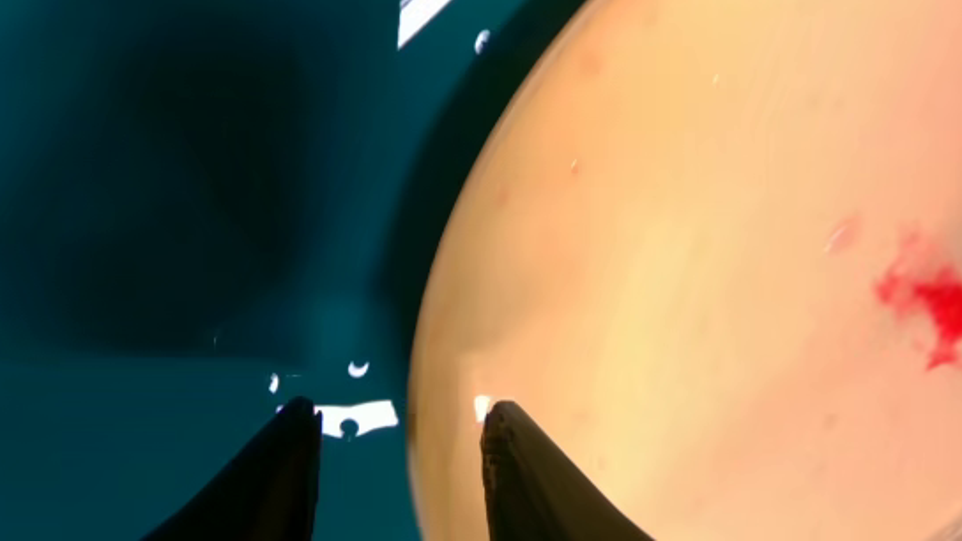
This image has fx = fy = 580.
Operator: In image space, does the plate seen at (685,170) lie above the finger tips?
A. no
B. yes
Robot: B.
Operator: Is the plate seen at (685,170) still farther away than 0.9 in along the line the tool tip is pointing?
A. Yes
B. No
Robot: A.
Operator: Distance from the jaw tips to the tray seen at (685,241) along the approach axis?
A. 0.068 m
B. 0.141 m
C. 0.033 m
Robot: C.
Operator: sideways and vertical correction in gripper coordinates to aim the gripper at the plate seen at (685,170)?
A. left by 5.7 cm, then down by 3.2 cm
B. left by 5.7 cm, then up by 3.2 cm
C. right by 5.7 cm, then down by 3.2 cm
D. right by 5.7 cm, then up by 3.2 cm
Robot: D.
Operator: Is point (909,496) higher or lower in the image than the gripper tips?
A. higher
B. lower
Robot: B.
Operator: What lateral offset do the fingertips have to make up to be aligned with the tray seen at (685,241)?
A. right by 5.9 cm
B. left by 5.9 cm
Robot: A.
